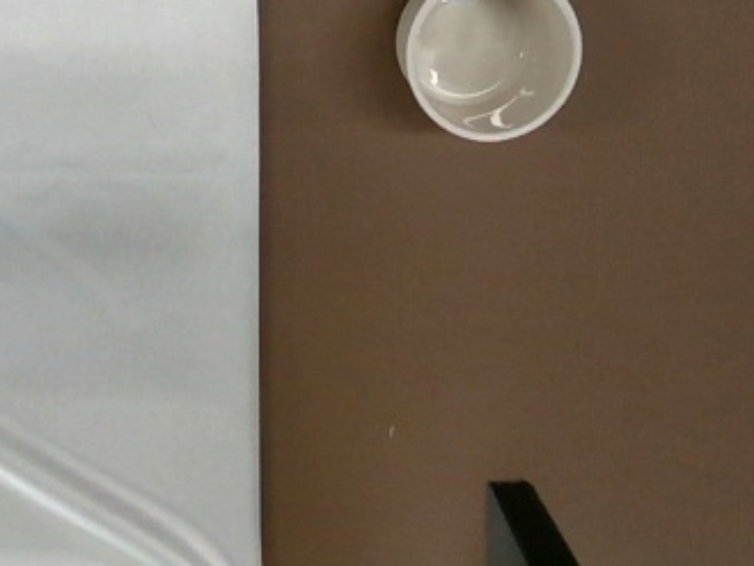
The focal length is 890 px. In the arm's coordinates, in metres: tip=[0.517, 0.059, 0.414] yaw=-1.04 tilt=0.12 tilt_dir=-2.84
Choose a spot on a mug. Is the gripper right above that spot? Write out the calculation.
Mug: at (489, 44)
Going straight down, the gripper lands at: (280, 118)
Error right in the picture ≈ 0.131 m
Error up in the picture ≈ 0.046 m
Picture right, in the arm's axes = (cos(yaw), sin(yaw)) = (cos(-1.04), sin(-1.04)) = (0.506, -0.862)
Picture up, in the arm's axes = (-sin(yaw), cos(yaw)) = (0.862, 0.506)
Move = error right × picture right + error up × picture up = 0.131 × (0.506, -0.862) + 0.046 × (0.862, 0.506) = (0.106, -0.090) m
New position = tip + move = (0.517, 0.059) + (0.106, -0.090) = (0.623, -0.031) m
Distance to move = √(0.106² + (-0.090)²) = 0.139 m
Lined up (within 0.02 m)? 0.139 ≥ 0.02, so no
